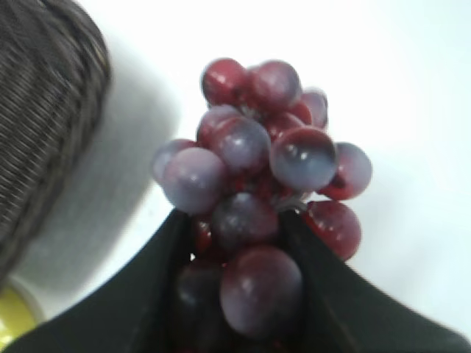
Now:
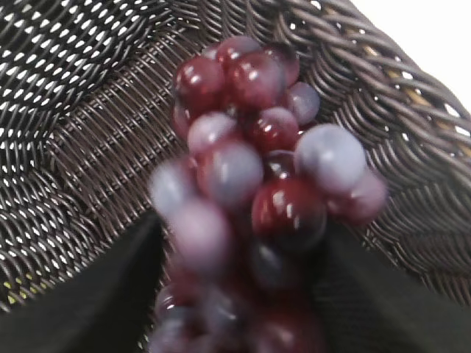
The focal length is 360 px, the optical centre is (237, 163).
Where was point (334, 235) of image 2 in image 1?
on the gripper
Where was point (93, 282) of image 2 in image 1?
on the gripper
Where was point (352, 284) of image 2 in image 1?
on the gripper
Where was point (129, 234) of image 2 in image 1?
on the gripper
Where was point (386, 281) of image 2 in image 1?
on the gripper
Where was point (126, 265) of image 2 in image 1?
on the gripper
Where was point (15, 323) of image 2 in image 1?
on the gripper
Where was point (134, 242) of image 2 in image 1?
on the gripper
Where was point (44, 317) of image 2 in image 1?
on the gripper
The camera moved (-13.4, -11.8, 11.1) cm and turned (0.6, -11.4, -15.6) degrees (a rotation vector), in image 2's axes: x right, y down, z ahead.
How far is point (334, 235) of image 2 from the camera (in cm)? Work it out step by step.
Same point in image 1: it moves with the camera, so can't triangulate
Depth ≈ 10.8 cm
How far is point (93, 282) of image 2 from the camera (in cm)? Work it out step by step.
Same point in image 1: it moves with the camera, so can't triangulate
Depth ≈ 8.8 cm
